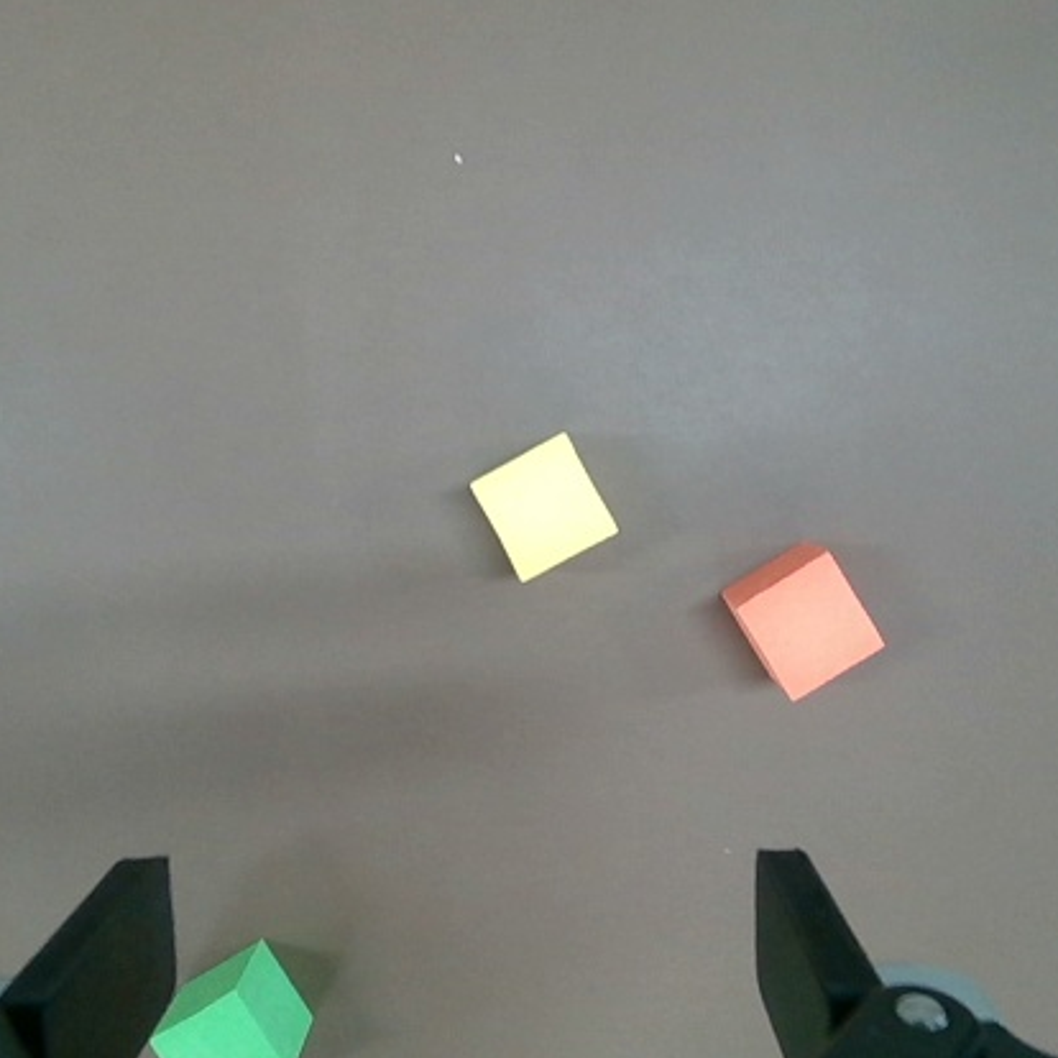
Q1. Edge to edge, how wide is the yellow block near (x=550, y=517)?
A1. 0.058 meters

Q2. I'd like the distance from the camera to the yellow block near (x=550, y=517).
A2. 0.540 meters

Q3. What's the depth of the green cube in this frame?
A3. 0.562 meters

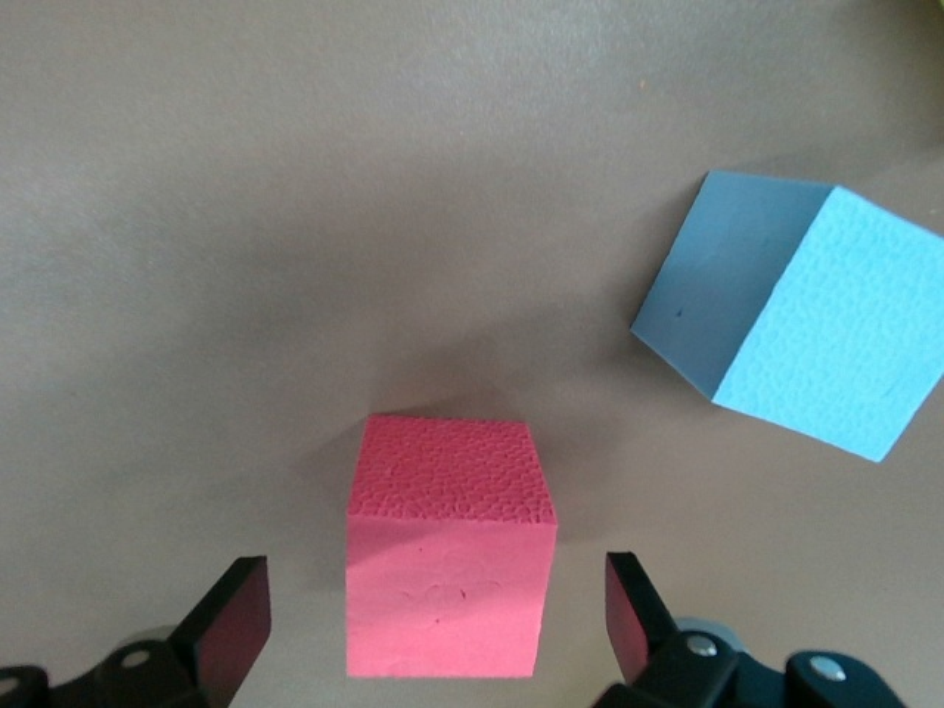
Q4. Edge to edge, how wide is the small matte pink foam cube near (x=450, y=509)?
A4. 0.058 meters

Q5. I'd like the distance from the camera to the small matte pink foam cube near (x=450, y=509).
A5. 0.164 meters

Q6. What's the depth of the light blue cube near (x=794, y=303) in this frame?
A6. 0.142 meters

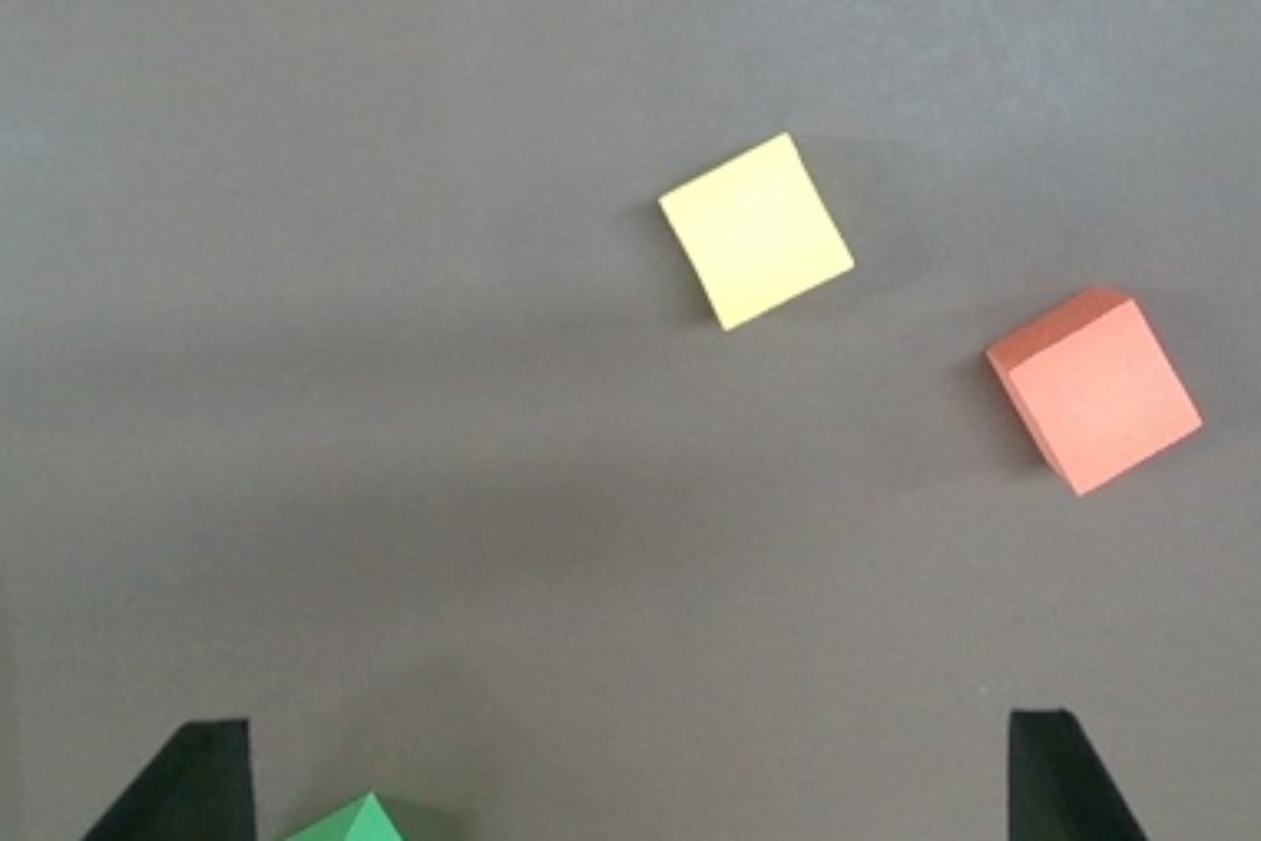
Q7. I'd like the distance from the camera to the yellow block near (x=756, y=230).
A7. 0.527 meters

